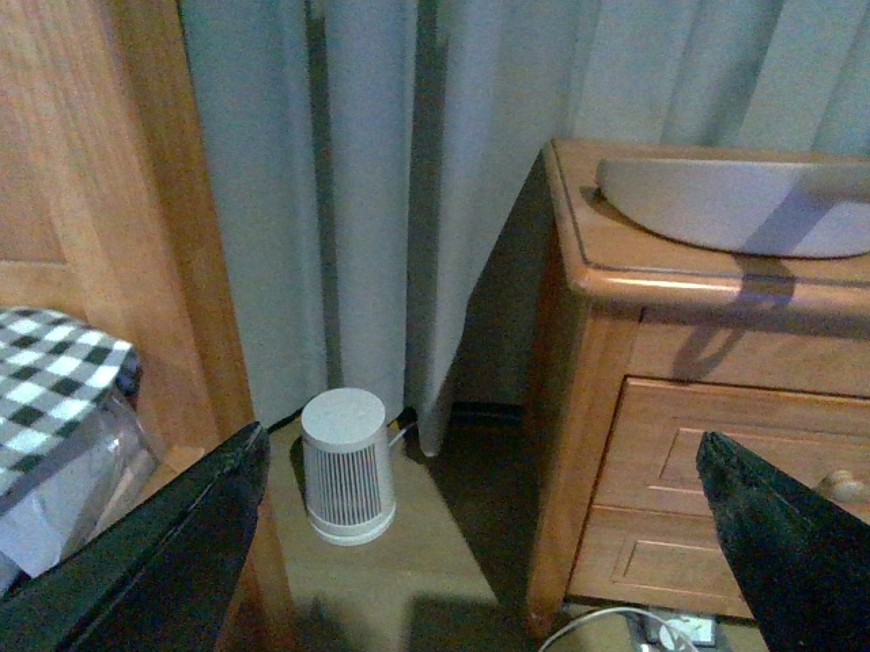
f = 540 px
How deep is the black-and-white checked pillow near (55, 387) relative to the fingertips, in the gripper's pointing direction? Roughly 14.4 cm ahead of the tips.
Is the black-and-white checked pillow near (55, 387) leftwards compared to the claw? yes
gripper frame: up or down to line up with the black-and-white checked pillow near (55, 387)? Move down.
